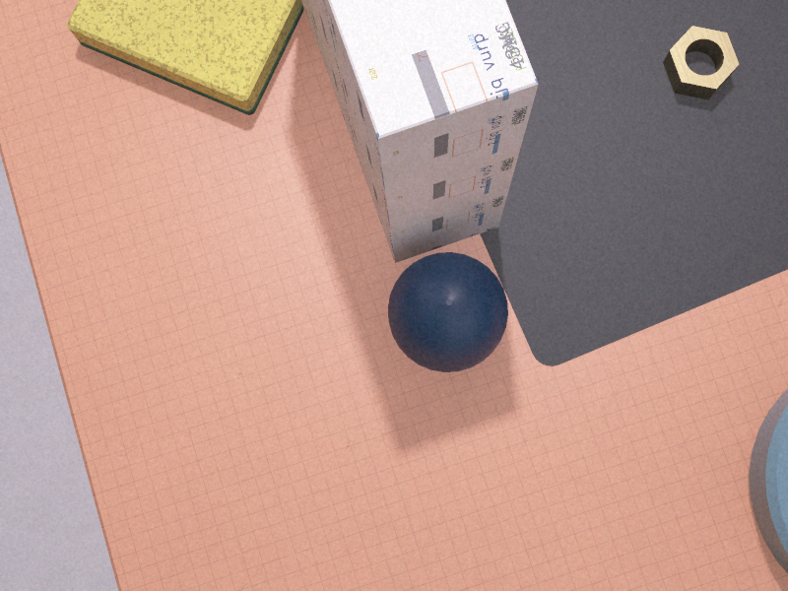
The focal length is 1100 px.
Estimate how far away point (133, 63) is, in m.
0.597
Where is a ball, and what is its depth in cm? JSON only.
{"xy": [447, 311], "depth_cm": 51.6}
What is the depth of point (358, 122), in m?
0.465
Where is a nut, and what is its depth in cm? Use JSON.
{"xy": [709, 46], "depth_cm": 58.7}
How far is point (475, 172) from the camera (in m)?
0.459
